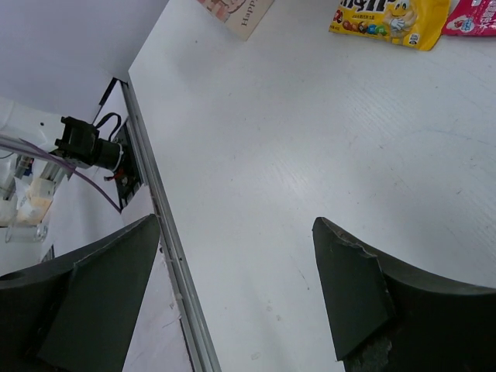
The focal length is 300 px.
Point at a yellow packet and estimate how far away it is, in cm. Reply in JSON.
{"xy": [412, 23], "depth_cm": 27.6}
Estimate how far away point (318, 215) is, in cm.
31.7
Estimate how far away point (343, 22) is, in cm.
32.8
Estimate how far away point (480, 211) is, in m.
0.224
